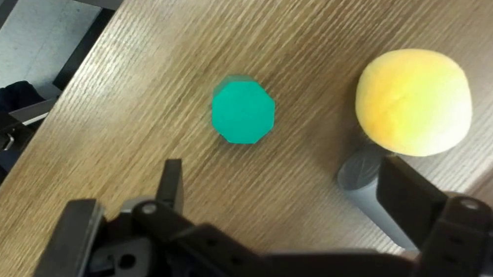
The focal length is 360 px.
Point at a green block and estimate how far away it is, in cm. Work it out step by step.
Pixel: (242, 118)
Endpoints: (212, 109), (274, 109)
Apparent span = 274 - 212 = 62 px
Actual span ~ 3.7 cm
Distance = focal length * actual span / apparent span = 360 * 3.7 / 62 = 21.5 cm
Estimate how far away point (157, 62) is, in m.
0.249
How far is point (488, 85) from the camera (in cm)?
25.2
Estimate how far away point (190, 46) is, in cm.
24.6
